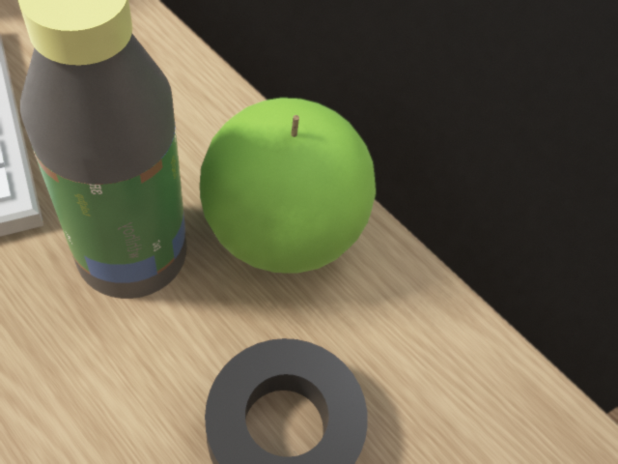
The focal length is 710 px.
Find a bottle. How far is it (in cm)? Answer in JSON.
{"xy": [105, 144], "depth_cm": 22.5}
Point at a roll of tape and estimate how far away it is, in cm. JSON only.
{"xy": [294, 375], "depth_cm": 28.1}
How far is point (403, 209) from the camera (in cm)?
100.6
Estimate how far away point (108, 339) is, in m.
0.301
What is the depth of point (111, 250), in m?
0.276
